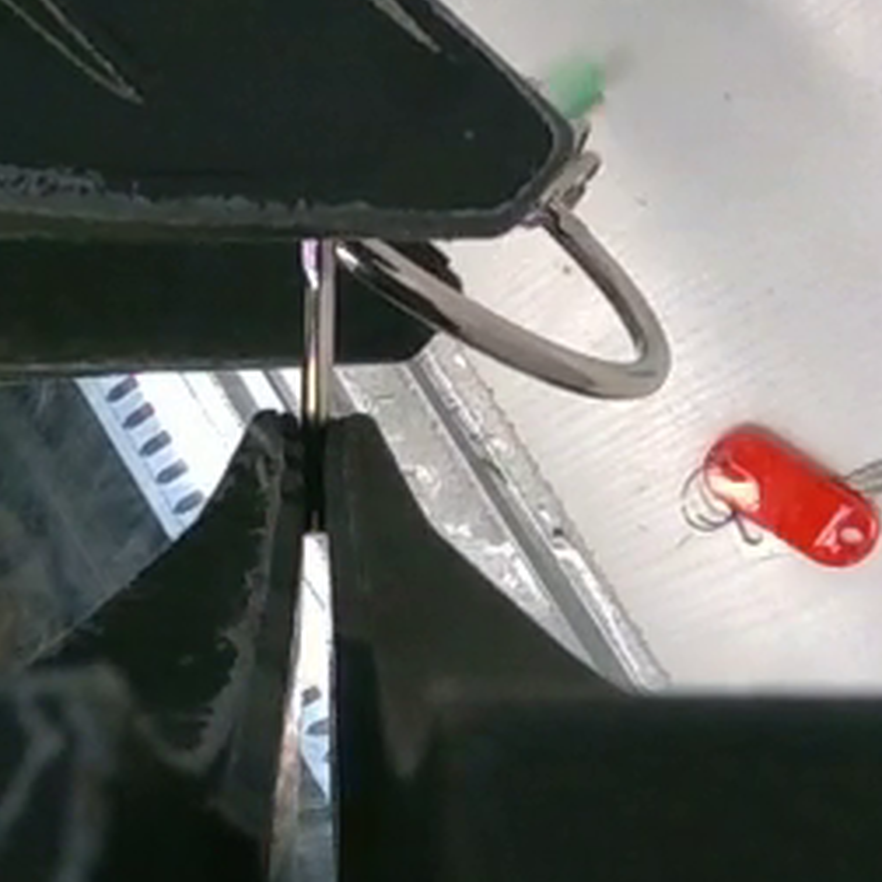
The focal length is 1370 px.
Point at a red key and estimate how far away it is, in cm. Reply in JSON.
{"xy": [782, 495], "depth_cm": 36.8}
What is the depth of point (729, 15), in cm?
35.8
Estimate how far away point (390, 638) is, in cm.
8.3
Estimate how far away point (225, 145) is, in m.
0.115
